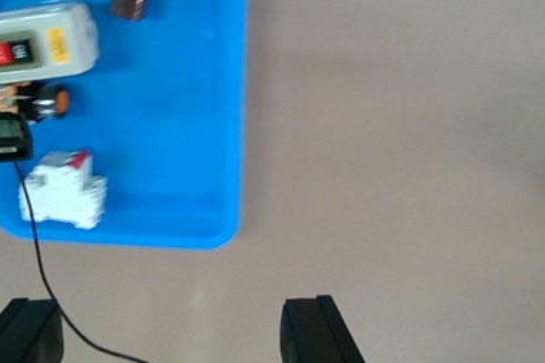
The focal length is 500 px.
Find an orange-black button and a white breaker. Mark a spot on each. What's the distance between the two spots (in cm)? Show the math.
Orange-black button: pixel (39, 98), depth ≈ 47.2 cm
White breaker: pixel (65, 196), depth ≈ 50.4 cm
Difference across the image ≈ 9.8 cm
Depth difference = 50.4 - 47.2 = 3.2 cm
Total distance = sqrt(difference across the image^2 + depth difference^2) = sqrt(9.8^2 + 3.2^2) = 10.3 cm
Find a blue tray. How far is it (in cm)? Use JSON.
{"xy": [200, 77], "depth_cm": 47.8}
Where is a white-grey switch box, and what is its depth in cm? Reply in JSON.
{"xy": [30, 41], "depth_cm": 42.4}
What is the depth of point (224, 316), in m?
0.600
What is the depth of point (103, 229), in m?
0.532
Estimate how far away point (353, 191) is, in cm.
51.5
